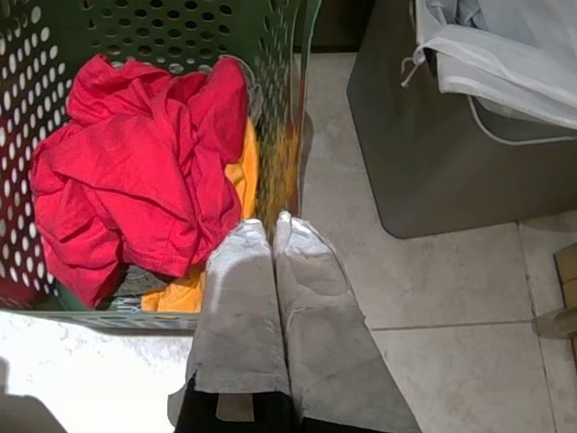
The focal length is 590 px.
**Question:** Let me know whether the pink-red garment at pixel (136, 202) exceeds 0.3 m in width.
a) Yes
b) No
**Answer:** b) No

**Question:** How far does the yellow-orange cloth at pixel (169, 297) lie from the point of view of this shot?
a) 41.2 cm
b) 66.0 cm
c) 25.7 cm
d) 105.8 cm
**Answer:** b) 66.0 cm

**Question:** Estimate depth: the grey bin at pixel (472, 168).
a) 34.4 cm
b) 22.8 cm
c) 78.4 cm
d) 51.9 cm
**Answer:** d) 51.9 cm

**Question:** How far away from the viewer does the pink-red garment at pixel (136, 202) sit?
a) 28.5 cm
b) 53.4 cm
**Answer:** b) 53.4 cm

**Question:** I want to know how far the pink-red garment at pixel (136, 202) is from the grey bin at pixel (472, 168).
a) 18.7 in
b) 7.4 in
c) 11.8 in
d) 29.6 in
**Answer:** c) 11.8 in

